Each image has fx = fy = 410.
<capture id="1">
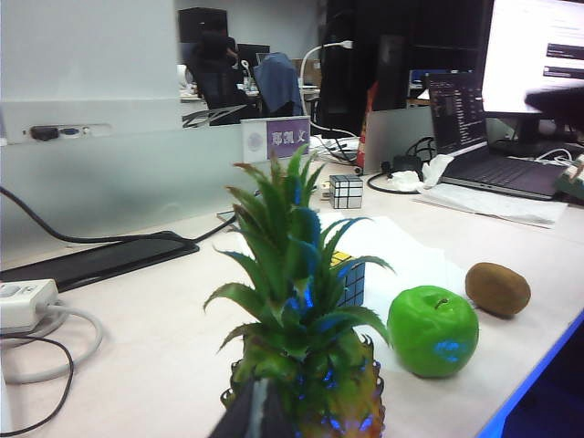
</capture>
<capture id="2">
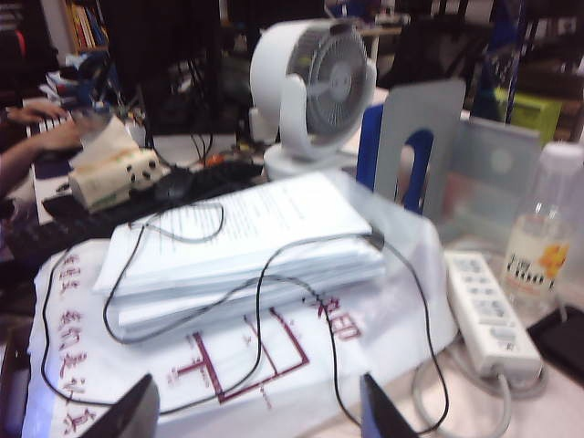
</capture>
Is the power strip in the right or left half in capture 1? left
